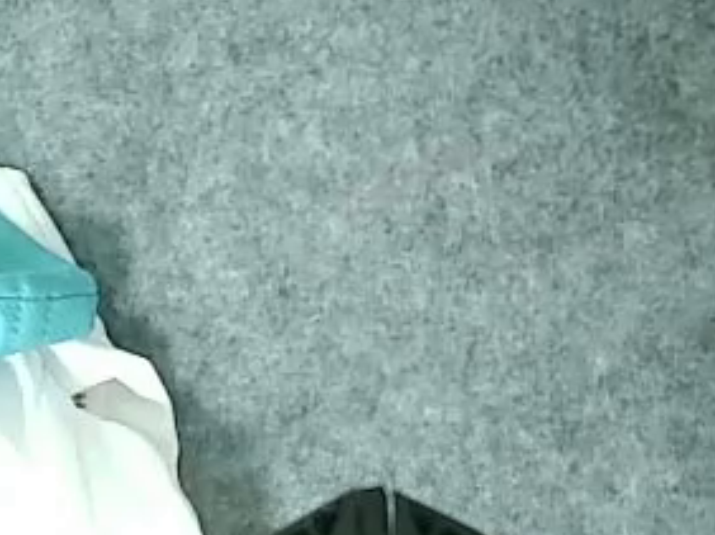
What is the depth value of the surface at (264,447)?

0.254 metres.

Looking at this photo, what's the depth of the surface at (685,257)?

Depth: 0.240 metres.

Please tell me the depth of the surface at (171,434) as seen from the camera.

Roughly 0.252 metres from the viewpoint.

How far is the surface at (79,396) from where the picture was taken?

It's about 0.246 metres away.

